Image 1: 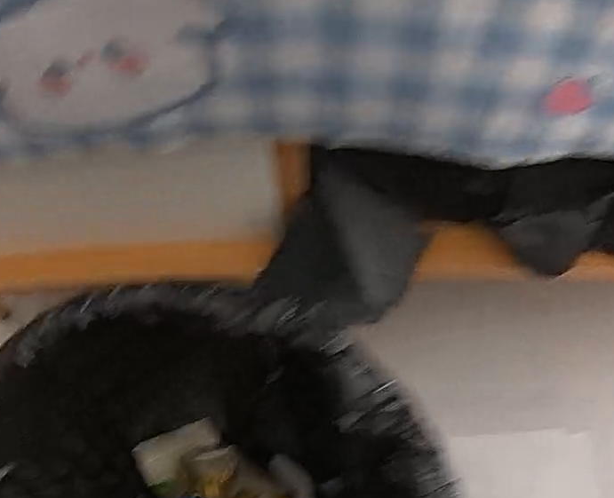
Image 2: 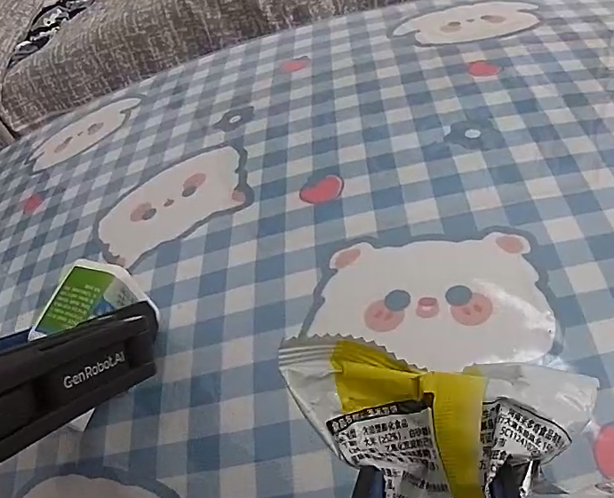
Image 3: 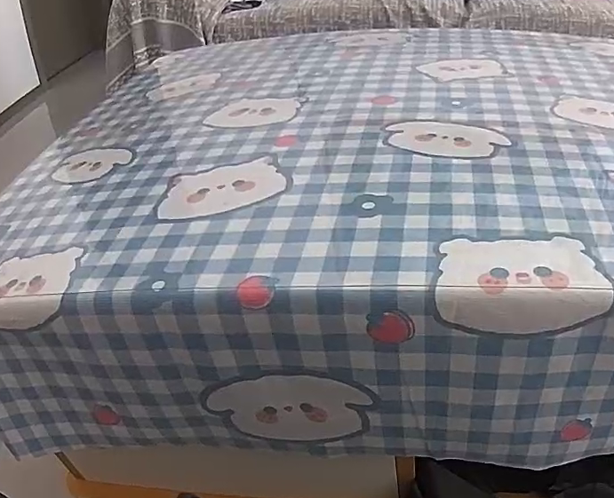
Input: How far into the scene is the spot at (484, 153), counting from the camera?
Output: 408 millimeters.
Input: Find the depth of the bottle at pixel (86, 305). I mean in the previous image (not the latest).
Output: 218 millimeters.
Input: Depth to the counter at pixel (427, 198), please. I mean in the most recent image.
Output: 361 millimeters.
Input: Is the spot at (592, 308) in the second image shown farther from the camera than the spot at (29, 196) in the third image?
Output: No.
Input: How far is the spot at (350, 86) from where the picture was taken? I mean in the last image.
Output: 570 millimeters.
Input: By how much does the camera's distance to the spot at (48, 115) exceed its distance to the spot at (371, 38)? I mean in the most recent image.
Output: 1865 millimeters.
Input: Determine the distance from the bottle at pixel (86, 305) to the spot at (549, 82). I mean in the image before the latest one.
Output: 284 millimeters.
